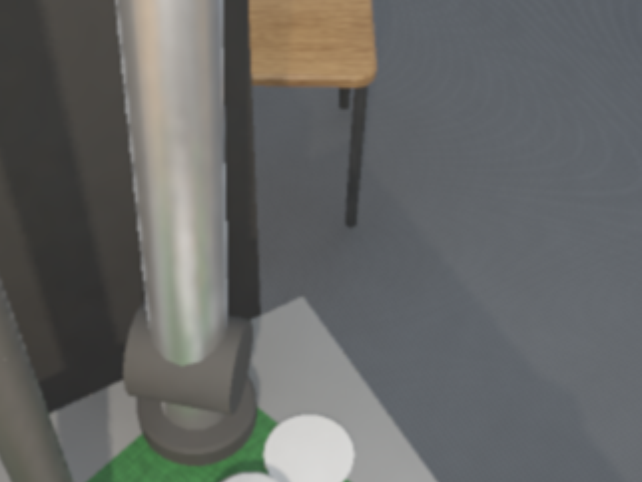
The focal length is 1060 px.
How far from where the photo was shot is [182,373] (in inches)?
39.24

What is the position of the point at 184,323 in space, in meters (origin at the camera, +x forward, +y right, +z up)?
(0.956, -0.123, -0.075)

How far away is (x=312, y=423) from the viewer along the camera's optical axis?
1126 millimetres

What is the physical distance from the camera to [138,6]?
0.748 metres

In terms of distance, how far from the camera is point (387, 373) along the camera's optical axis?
2220 millimetres

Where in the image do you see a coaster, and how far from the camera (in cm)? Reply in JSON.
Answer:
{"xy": [310, 455], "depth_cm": 110.2}

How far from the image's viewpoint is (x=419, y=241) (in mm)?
2447

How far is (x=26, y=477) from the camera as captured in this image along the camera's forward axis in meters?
0.737

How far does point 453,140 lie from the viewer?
2652 millimetres

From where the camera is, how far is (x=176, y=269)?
910 millimetres
